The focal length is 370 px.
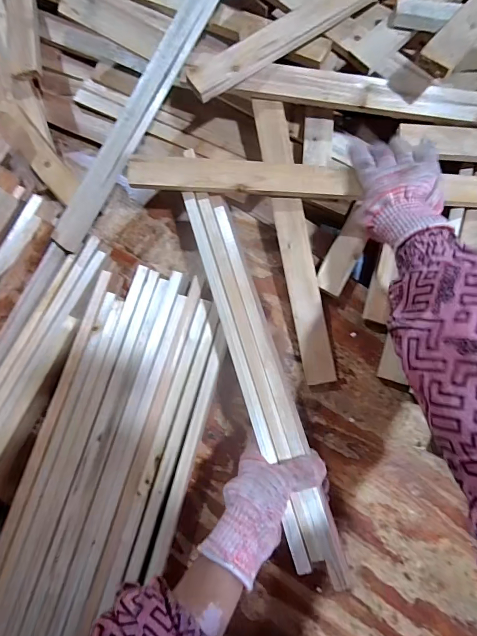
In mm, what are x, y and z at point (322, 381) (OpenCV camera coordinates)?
(112, 83, 485)

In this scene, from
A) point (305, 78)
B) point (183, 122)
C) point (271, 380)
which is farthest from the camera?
point (183, 122)

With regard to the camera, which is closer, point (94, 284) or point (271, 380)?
point (271, 380)

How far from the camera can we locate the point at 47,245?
0.500m

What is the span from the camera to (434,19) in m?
0.426

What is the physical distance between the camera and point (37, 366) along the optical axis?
48.6cm

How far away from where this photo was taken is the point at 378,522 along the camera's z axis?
0.470 metres

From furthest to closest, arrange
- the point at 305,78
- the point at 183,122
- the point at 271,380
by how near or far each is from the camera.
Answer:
the point at 183,122
the point at 305,78
the point at 271,380

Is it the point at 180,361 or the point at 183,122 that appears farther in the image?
the point at 183,122

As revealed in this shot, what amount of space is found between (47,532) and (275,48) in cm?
65.2

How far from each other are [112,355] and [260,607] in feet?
1.173

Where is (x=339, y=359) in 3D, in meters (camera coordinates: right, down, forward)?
(0.140, 0.057, 0.505)

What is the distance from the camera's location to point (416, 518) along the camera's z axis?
46.9 cm

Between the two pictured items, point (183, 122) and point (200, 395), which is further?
point (183, 122)

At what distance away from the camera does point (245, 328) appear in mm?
431

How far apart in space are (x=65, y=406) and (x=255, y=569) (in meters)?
0.293

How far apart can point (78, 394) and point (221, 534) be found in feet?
0.818

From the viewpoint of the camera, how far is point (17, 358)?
0.488 m

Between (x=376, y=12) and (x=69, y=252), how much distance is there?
21.15 inches

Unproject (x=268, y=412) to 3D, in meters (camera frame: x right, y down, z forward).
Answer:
(0.033, 0.102, 0.403)

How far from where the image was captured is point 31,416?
48.5 centimetres

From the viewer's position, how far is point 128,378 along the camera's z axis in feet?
1.568

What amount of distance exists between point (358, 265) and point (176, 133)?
1.100 feet
